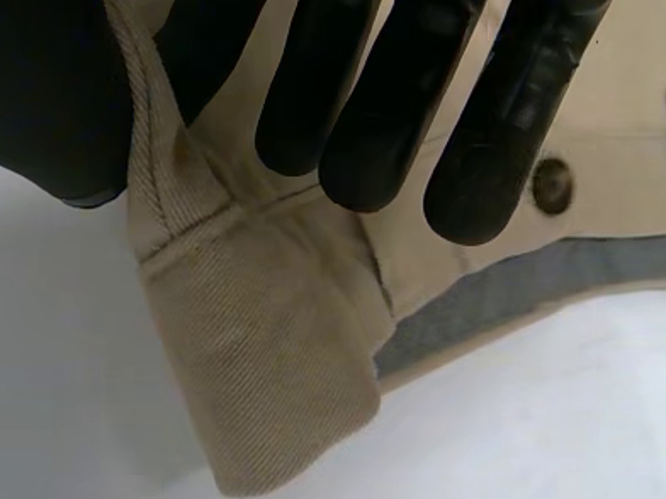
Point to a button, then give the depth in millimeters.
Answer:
[553,184], 224 millimeters

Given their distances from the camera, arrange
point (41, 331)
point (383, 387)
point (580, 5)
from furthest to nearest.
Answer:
1. point (383, 387)
2. point (41, 331)
3. point (580, 5)

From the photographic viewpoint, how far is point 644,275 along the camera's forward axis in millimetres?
246

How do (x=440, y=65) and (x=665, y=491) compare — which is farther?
(x=665, y=491)

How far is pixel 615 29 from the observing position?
10.36 inches

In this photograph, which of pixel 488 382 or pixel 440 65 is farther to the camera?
pixel 488 382

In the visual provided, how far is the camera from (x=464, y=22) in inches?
4.90

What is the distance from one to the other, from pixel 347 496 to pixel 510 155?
0.11 metres

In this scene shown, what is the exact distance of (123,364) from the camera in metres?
0.16

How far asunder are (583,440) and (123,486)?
0.15 m

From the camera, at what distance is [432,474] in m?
0.20

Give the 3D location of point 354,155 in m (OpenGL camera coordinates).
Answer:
(0.004, 0.017, -0.122)

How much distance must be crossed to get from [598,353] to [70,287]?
17.6 cm

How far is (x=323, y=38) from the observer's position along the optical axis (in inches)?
5.05

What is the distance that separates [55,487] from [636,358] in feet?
0.65

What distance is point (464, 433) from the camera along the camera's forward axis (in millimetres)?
203

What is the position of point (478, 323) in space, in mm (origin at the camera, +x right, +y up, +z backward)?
(44, -22, -211)

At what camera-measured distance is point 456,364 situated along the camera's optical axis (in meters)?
0.21
